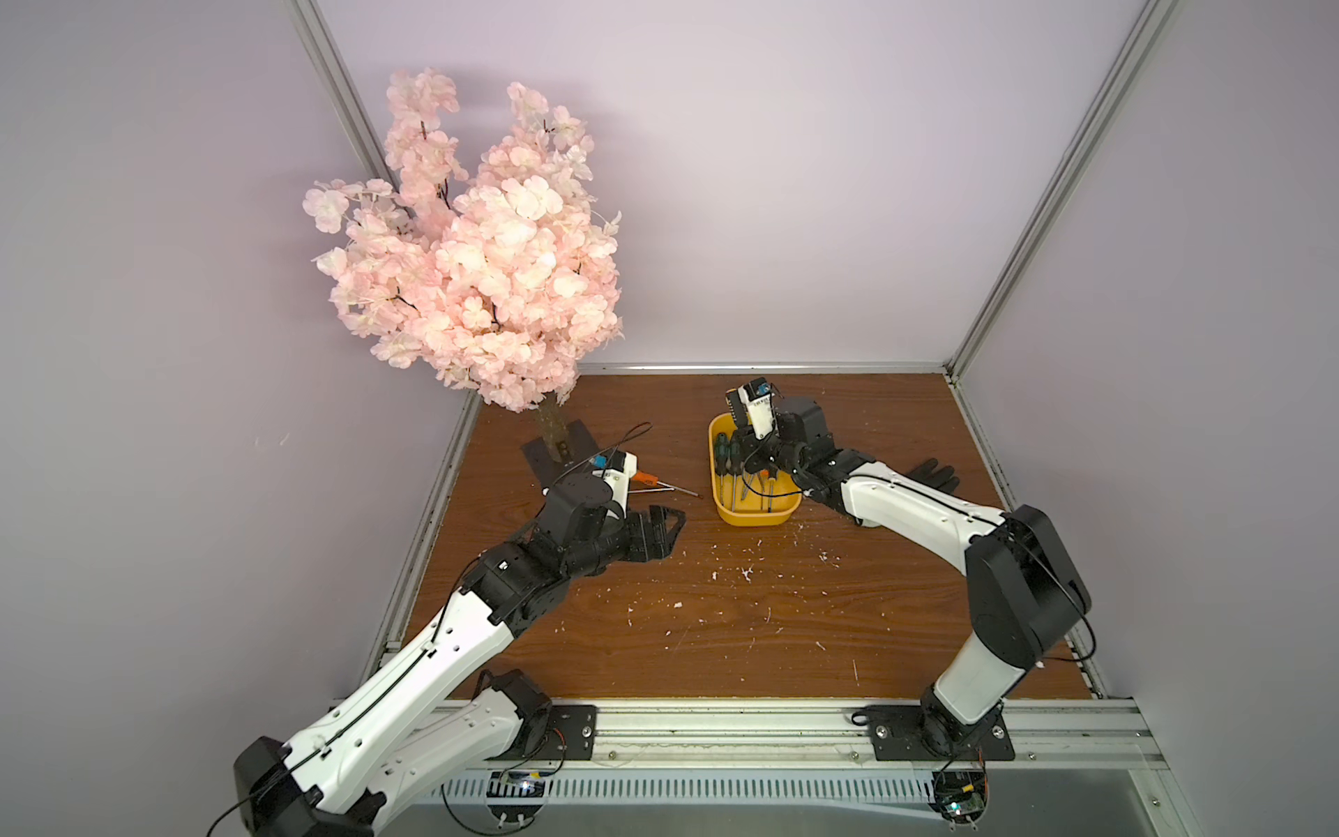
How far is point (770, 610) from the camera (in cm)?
86.6
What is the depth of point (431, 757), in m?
0.527
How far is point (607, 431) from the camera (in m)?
1.114
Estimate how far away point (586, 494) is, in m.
0.549
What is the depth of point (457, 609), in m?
0.484
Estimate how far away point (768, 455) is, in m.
0.777
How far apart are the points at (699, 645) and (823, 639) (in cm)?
20.5
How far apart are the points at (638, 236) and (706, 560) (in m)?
0.842
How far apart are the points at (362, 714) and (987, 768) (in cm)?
79.2
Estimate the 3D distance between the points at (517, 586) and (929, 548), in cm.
43.2
